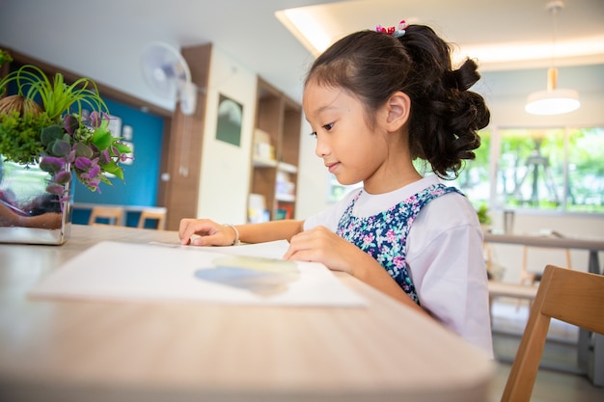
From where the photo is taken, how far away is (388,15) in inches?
148

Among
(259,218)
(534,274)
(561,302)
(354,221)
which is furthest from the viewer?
(259,218)

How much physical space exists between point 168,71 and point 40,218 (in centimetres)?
330

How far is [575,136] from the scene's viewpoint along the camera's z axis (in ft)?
18.0

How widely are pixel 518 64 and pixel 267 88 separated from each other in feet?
9.35

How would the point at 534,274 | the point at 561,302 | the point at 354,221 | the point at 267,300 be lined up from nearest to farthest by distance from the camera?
1. the point at 267,300
2. the point at 561,302
3. the point at 354,221
4. the point at 534,274

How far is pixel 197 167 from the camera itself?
13.7ft

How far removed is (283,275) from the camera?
374 millimetres

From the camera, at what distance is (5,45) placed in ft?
16.2

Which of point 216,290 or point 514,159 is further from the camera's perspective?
point 514,159

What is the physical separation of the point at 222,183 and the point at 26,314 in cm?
439

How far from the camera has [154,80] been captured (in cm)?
366

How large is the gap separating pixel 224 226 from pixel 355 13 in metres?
3.44

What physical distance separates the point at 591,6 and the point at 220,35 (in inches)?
124

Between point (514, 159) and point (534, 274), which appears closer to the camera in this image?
point (534, 274)

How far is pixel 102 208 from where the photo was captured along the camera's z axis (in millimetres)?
4164

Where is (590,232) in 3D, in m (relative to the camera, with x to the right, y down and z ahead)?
(3.64, 0.40, 5.31)

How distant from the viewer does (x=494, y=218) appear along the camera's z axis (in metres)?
5.74

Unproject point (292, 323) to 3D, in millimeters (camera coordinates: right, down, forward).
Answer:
(-5, 68, 233)

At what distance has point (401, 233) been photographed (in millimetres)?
813

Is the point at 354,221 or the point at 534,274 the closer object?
the point at 354,221

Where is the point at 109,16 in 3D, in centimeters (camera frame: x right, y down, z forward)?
(-175, -168, 382)

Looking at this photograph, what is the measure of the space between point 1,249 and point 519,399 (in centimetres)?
71
